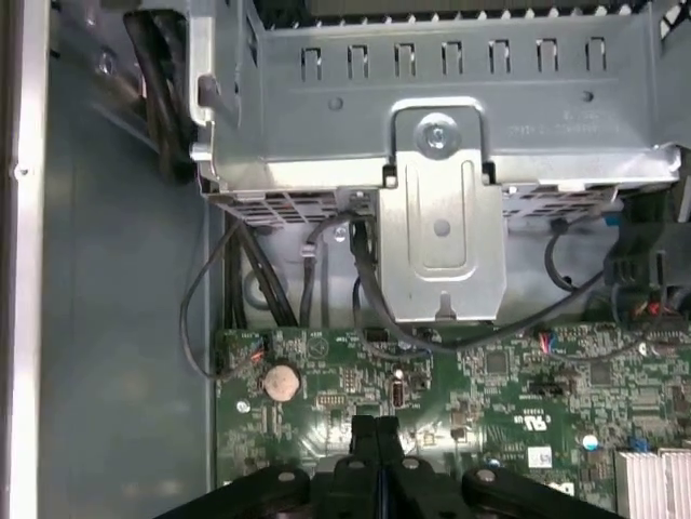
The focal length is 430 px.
Need depth of the round coin battery near x=280, y=381 from the camera. (Unit: inches) Answer: 9.5 inches.
Camera distance of the silver drive cage near x=437, y=162? (Unit: inches) Answer: 6.6 inches.
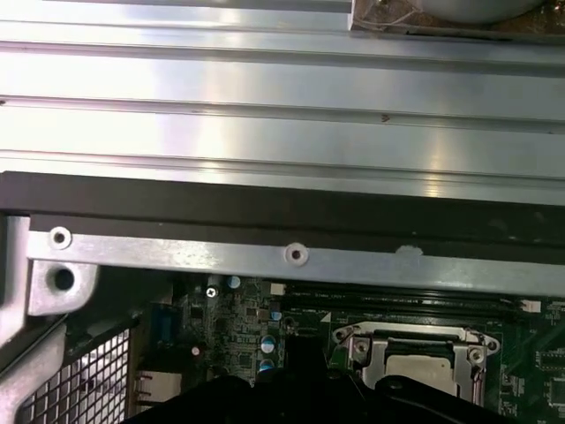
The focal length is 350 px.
Need depth of the socket near x=419, y=362 from the camera. (Unit: inches) Answer: 8.2 inches.
Camera distance of the bench slats near x=282, y=88? (Unit: inches) Answer: 9.9 inches.
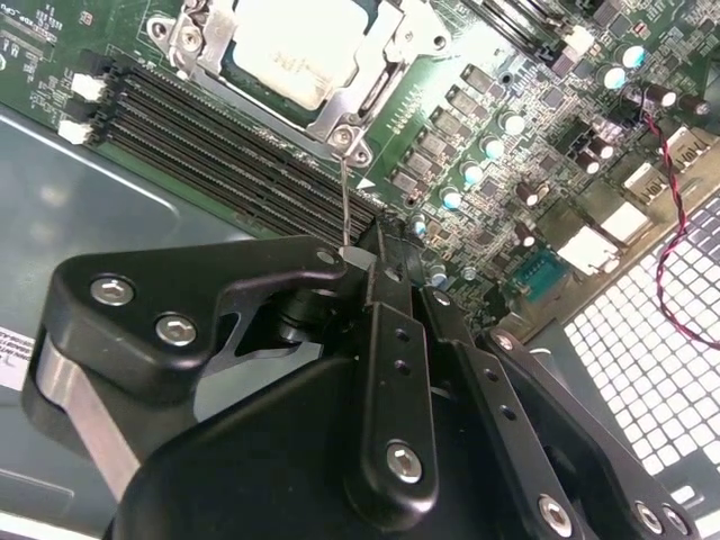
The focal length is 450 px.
Need depth of the surface at x=498, y=21 from the camera. (Unit: inches) Answer: 6.7 inches.
Camera distance of the surface at x=584, y=54? (Unit: inches) Answer: 7.0 inches.
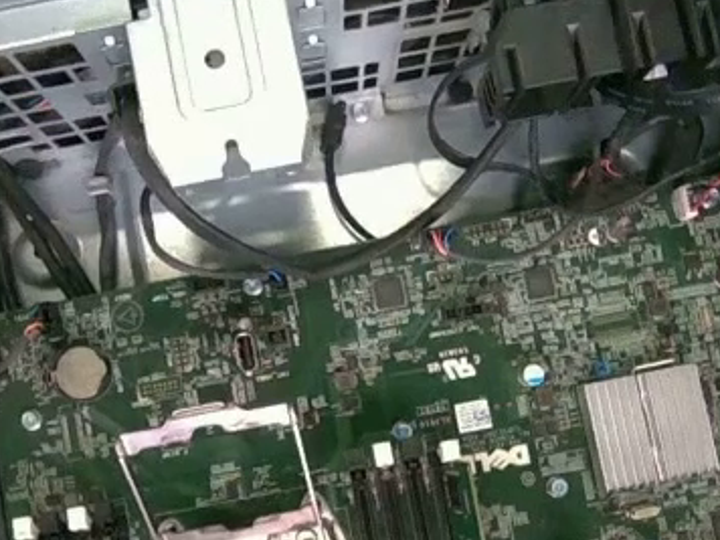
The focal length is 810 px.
Need depth of the surface at x=201, y=225 from the camera. (Unit: inches) Answer: 10.2 inches.
Camera distance of the surface at x=225, y=274? (Unit: inches) Answer: 12.3 inches.
